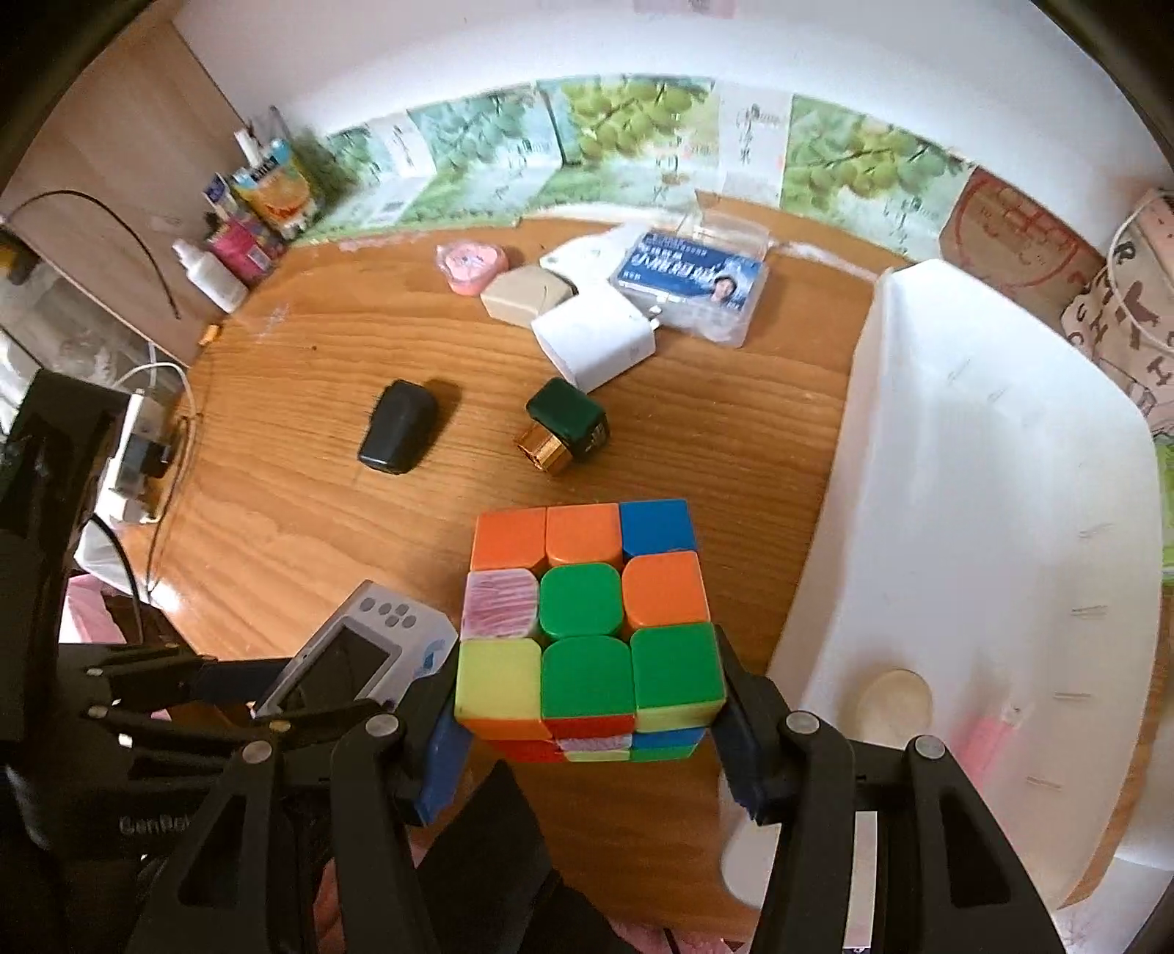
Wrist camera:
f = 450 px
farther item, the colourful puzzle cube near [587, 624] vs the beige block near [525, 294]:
the beige block
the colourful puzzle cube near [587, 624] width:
1.8 cm
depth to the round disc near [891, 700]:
18.9 cm
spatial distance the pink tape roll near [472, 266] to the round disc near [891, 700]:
39.7 cm
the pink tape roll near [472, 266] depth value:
29.7 cm
